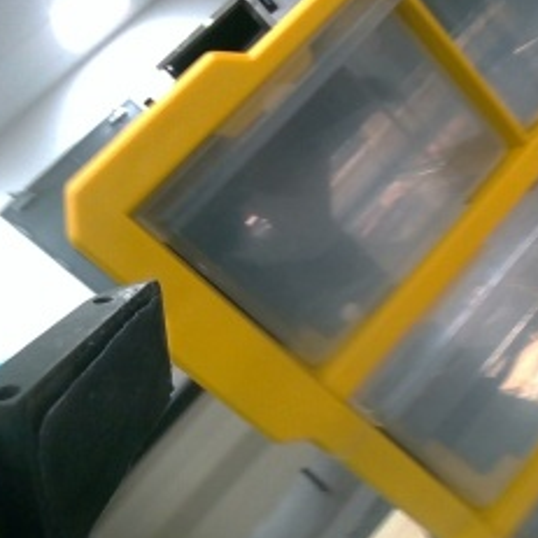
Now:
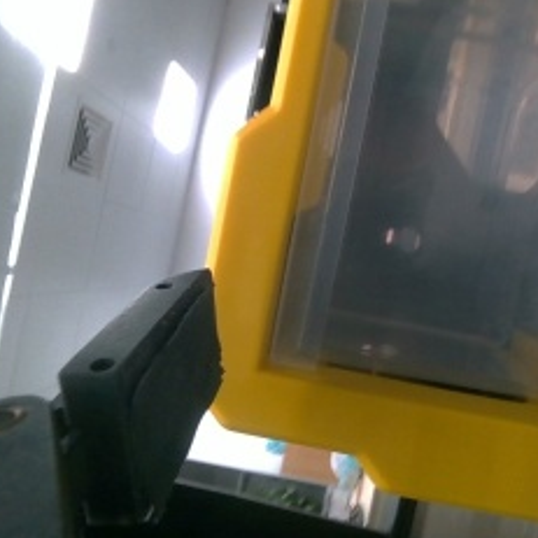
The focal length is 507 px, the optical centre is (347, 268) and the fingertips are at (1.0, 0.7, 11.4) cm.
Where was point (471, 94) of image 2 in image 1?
[371, 162]
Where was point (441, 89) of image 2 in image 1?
[343, 145]
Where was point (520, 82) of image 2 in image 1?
[401, 169]
